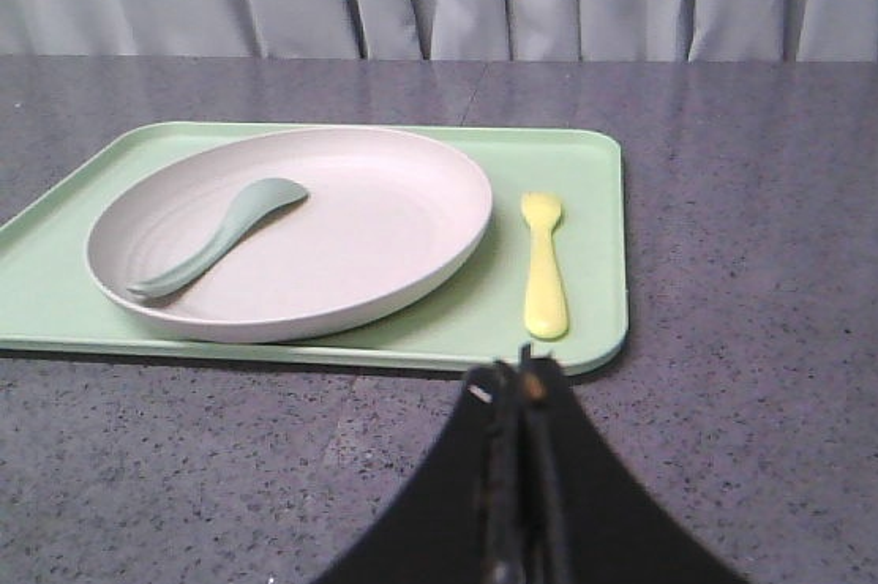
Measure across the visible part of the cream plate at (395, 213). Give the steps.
Actual span ≈ 21.6 cm
Edges: (90, 270), (491, 200)
Apparent span = sqrt((491 - 90)^2 + (270 - 200)^2) = 407 px
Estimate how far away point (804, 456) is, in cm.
31.8
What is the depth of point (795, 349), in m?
0.38
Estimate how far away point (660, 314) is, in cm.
40.3
